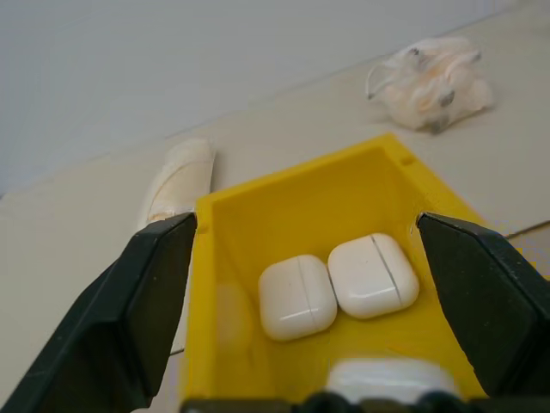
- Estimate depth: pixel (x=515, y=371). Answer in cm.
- Approx. 6.3 centimeters.
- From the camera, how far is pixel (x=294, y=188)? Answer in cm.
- Approx. 18.6 centimeters.
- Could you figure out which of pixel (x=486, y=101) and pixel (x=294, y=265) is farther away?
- Pixel (x=486, y=101).
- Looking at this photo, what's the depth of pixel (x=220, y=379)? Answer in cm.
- Approx. 11.0 centimeters.
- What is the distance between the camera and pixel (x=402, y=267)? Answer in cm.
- Approx. 17.3 centimeters.
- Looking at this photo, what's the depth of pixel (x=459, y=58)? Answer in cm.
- Approx. 28.6 centimeters.
